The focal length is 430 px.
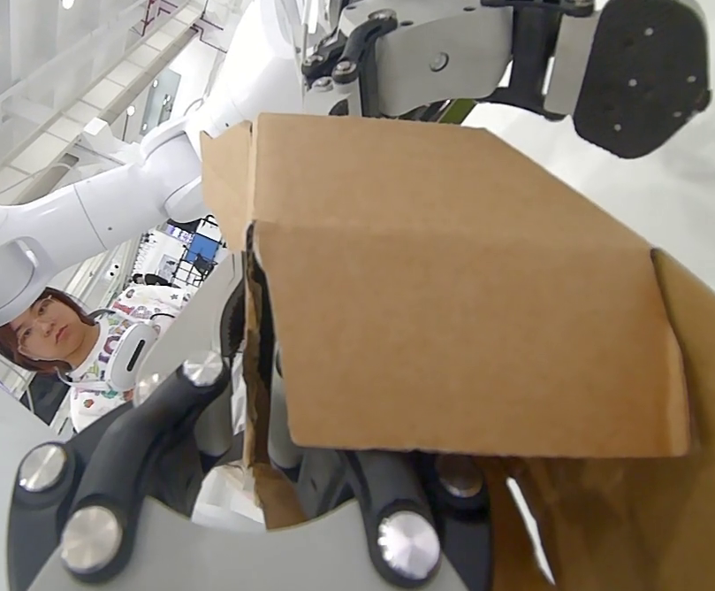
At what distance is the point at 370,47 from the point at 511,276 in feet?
0.417

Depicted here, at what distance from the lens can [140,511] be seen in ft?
0.197

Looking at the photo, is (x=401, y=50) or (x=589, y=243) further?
(x=401, y=50)

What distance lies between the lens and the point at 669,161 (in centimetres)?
27.5

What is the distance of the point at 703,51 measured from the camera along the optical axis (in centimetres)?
13.0

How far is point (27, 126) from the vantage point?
3.913 m

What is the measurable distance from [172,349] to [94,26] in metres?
6.054

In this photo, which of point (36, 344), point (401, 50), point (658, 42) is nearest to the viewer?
point (658, 42)

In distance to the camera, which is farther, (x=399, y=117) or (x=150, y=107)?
(x=150, y=107)

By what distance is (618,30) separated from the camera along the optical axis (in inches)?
5.60

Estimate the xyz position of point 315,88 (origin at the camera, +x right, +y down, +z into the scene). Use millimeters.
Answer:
(-16, -86, 164)

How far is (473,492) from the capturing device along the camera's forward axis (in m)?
0.072

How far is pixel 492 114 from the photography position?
0.467m

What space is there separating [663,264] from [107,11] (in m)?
6.200

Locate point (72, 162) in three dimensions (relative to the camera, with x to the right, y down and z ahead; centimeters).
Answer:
(-334.8, -156.8, 430.7)

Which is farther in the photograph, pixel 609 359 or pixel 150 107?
pixel 150 107

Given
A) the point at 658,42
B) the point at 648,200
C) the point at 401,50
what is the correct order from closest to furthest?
the point at 658,42, the point at 401,50, the point at 648,200

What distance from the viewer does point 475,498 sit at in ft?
0.233

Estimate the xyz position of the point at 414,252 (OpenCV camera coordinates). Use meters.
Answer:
(0.010, -0.008, 0.076)

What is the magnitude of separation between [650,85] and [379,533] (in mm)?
165

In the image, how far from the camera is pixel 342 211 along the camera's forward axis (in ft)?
0.270

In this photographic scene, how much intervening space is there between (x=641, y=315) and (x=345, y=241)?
2.05 inches

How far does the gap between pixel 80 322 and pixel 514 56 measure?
0.968 meters
